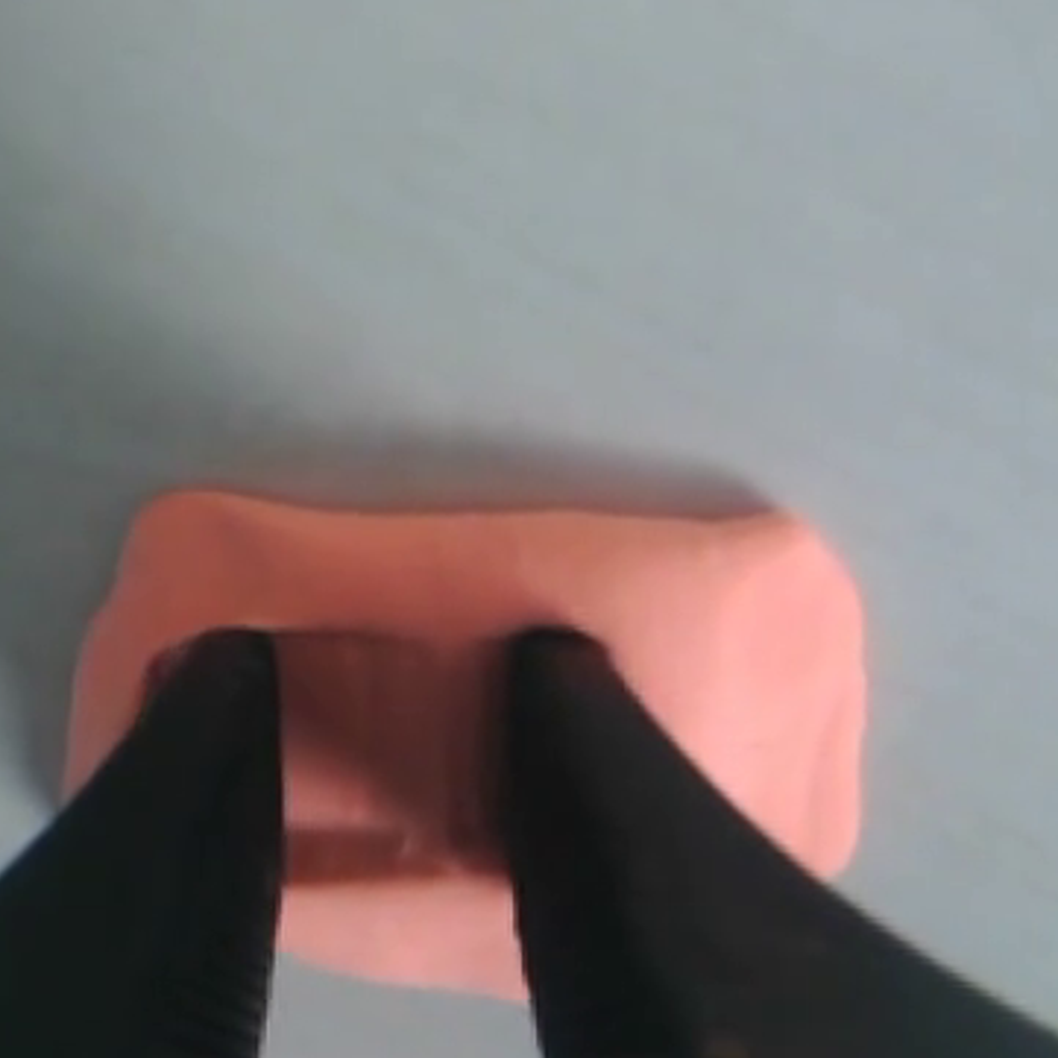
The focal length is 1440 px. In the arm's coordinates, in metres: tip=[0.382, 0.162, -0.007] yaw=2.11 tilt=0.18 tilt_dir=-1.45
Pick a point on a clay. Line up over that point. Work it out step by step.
Clay: at (710, 625)
Spot straight below the gripper: (401, 737)
Error right in the picture ≈ 0.024 m
Error up in the picture ≈ 0.011 m
Picture right, in the arm's axes = (cos(yaw), sin(yaw)) = (cos(2.11), sin(2.11)) = (-0.513, 0.858)
Picture up, in the arm's axes = (-sin(yaw), cos(yaw)) = (-0.858, -0.513)
Move = error right × picture right + error up × picture up = 0.024 × (-0.513, 0.858) + 0.011 × (-0.858, -0.513) = (-0.022, 0.015) m
New position = tip + move = (0.382, 0.162) + (-0.022, 0.015) = (0.360, 0.177) m
Length of the move = √((-0.022)² + 0.015²) = 0.027 m
Lined up before moving (within 0.02 m)? 0.027 ≥ 0.02, so no
